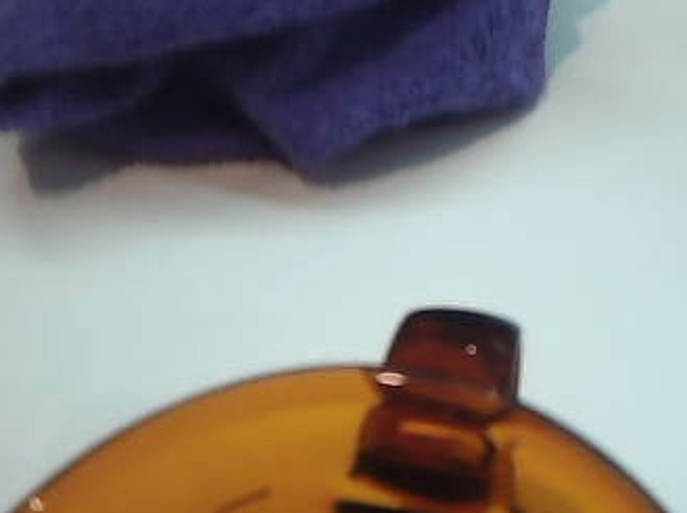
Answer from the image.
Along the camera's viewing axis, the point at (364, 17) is 8.0 inches out.
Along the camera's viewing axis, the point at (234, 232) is 8.2 inches out.
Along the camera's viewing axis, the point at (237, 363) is 7.3 inches out.
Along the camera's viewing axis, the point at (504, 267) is 7.7 inches out.
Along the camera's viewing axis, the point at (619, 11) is 9.9 inches out.
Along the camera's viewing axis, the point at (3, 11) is 7.8 inches out.
